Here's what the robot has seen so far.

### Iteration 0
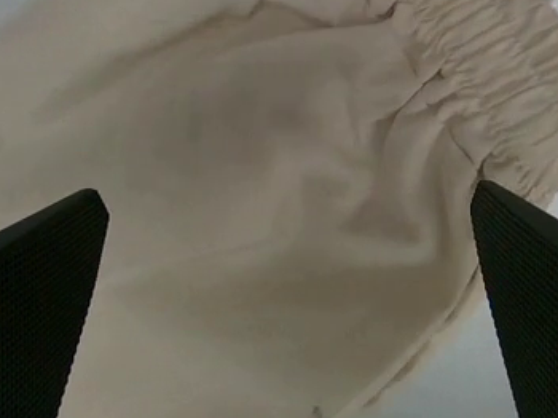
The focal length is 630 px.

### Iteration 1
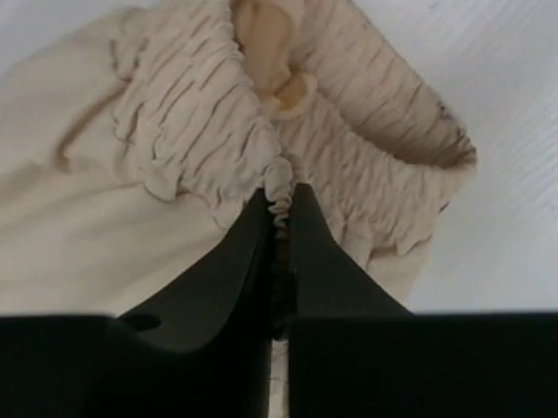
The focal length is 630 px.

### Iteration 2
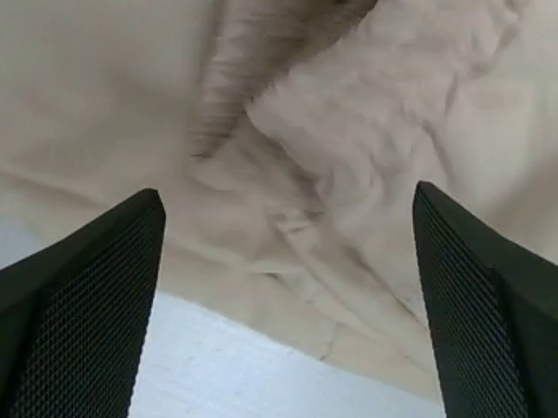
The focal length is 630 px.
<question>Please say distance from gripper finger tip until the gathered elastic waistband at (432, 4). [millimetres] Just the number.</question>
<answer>64</answer>
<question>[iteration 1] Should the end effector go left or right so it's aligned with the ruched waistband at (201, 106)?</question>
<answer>left</answer>
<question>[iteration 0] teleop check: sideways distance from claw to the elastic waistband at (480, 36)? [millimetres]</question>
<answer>right by 74</answer>
